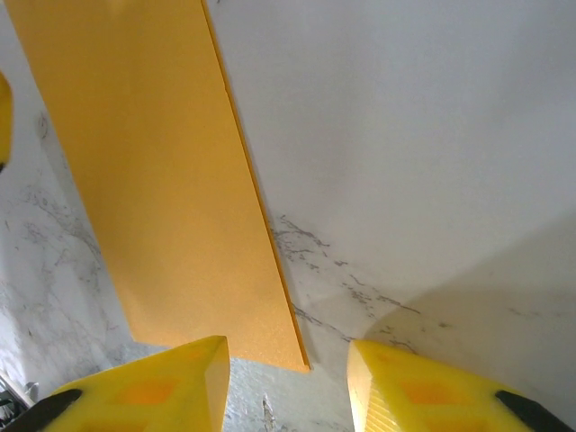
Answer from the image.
Operator: Tell me how far into the scene the spot at pixel (494,188) sits, measured from the camera. Measure in cm.
Robot: approx. 6.3 cm
Operator: Not the pixel distance, the real one: how far is the spot at pixel (68,161) from the spot at pixel (191,148)? Measure in cm.
Robot: approx. 8.4 cm
Operator: Which one is closer to the lens, the spot at pixel (191,148) or the spot at pixel (517,397), in this image?
Robot: the spot at pixel (517,397)
Operator: Camera-wise, the spot at pixel (68,161) or the spot at pixel (331,133), which is closer?
Robot: the spot at pixel (331,133)
Operator: How far back from the lens is the spot at pixel (421,32)? Measure in cm.
Robot: approx. 6.2 cm
Operator: What's the range from the camera to the spot at pixel (305,280)? Measure in cm.
Robot: approx. 9.5 cm
Operator: Now find how far the spot at pixel (305,280) is from the spot at pixel (494,188). Measure in cm.
Robot: approx. 5.1 cm
